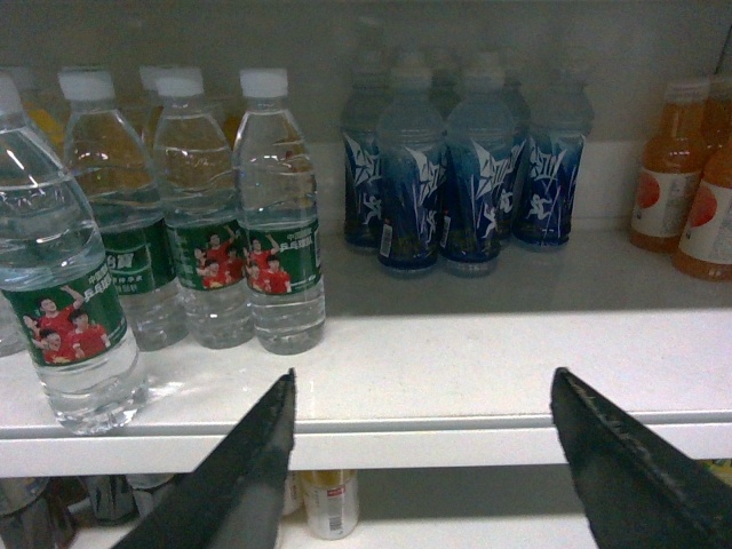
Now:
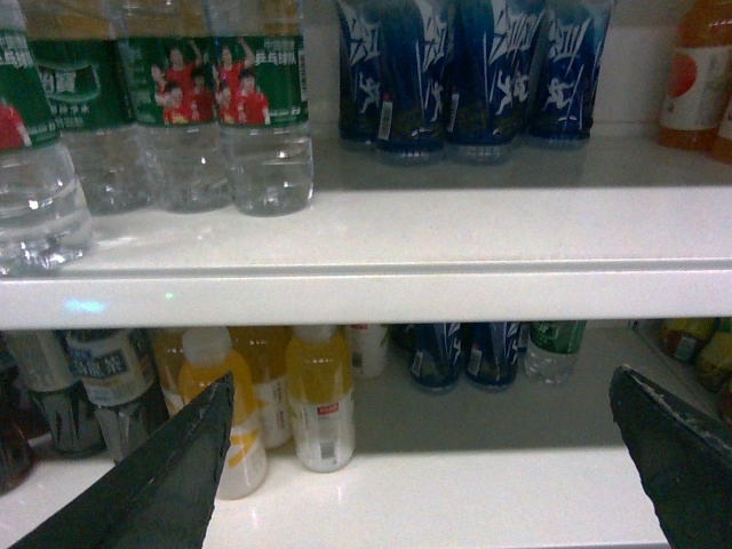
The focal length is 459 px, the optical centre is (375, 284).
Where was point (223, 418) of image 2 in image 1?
on the gripper
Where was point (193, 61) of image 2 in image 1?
[228, 239]
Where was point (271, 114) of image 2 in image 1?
[292, 285]
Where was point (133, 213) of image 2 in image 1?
[174, 348]
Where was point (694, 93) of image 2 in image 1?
[659, 207]
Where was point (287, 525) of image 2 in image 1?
out of view
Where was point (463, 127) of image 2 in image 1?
[454, 244]
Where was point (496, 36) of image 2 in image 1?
[482, 178]
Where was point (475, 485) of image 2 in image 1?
out of view
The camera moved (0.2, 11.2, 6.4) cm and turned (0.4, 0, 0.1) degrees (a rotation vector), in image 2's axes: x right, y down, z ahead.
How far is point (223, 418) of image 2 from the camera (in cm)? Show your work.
In image 1: it moves with the camera, so can't triangulate
Estimated depth: about 9.2 cm
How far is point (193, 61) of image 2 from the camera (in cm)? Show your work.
In image 1: (228, 239)
Lens distortion: small
With the camera's turn undone = (228, 239) rotated by (-0.4, 0, -0.1) degrees = (228, 242)
Shift in y = 242 - 61 = 181 px
Pixels from centre = 242 - 284 = -42 px
Depth = (focal length * move down - pixels from centre * move ahead) / shift = (459 * 11.2 - (-42) * 6.4) / 181 = (5140.8 - (-268.8)) / 181 = 5409.6 / 181 = 29.9 cm
